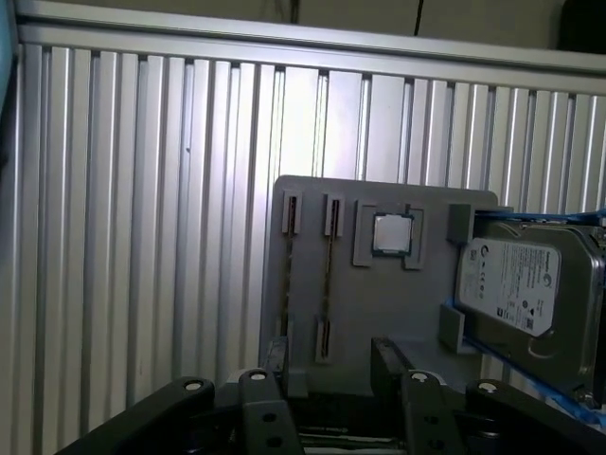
The range from the camera to the grey holder at (x=379, y=314) is 34.0 cm.
From the viewpoint of this photo, the ram at (x=329, y=275) is 33.4 cm away.
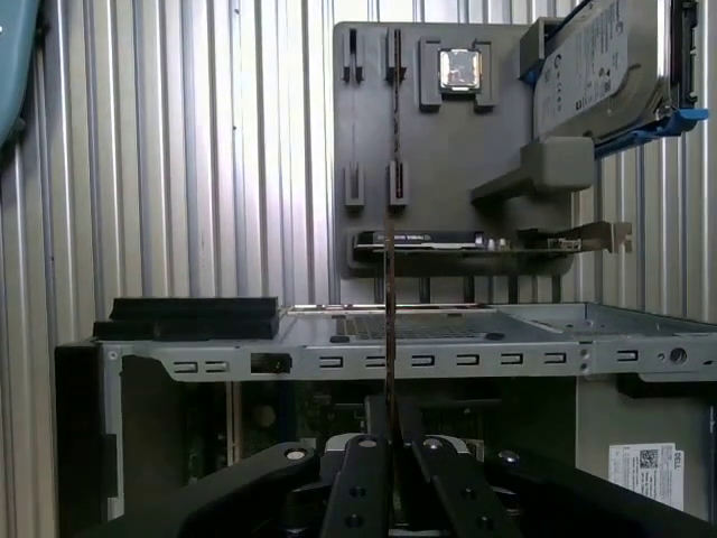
The range from the camera to the surface at (x=445, y=71) is 36.1 cm.
From the viewpoint of this photo, the surface at (x=133, y=188) is 36.8 cm away.
